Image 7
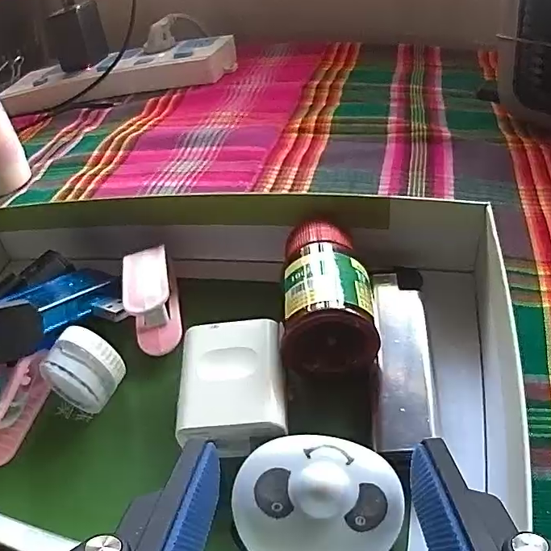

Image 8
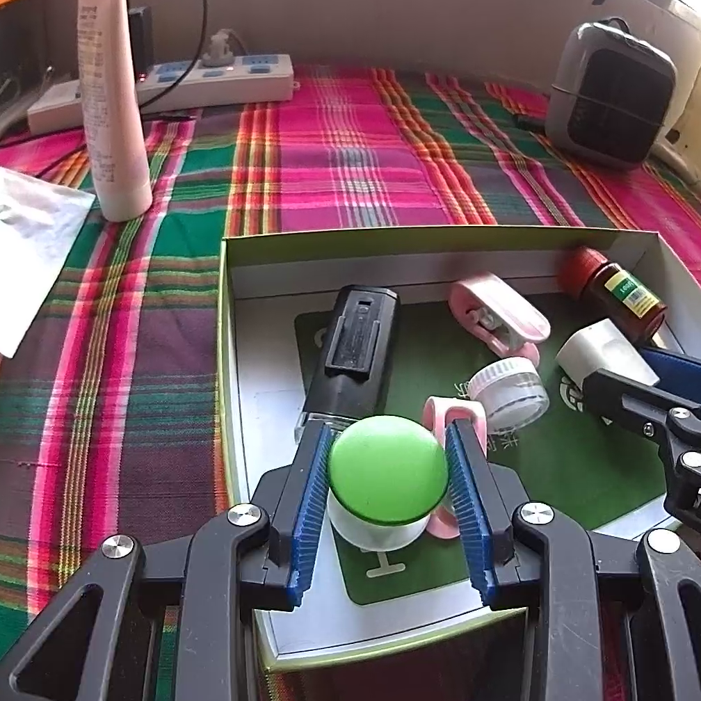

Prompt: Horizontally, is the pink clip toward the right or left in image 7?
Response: left

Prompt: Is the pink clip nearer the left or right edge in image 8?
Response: right

